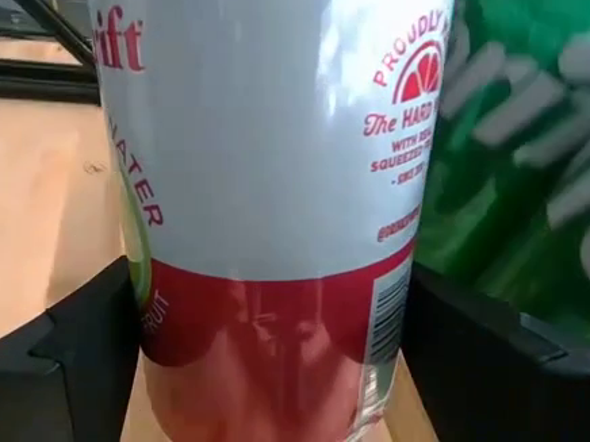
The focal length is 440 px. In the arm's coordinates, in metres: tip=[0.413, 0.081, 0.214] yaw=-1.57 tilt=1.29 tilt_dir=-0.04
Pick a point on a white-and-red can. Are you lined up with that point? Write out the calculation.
White-and-red can: at (267, 158)
Spot straight below the gripper: below the image
Offset right in the image ~ -0.012 m
Offset up in the image ~ -0.023 m (as if seen from straight overhead; perspective puts the point's pixel above the landing spot)
Image right, in the arm's axes = (cos(yaw), sin(yaw)) = (cos(-1.57), sin(-1.57)) = (0.001, -1.000)
Image up, in the arm's axes = (-sin(yaw), cos(yaw)) = (1.000, 0.001)
Move = offset right * image right + offset up * image up = -0.012 * (0.001, -1.000) + (-0.023) * (1.000, 0.001) = (-0.023, 0.012) m
Target = tip + move = (0.413, 0.081) + (-0.023, 0.012) = (0.390, 0.093) m
Distance to move = sqrt((-0.023)**2 + 0.012**2) = 0.026 m
Lined up (within 0.02 m)? 0.026 >= 0.02, so no
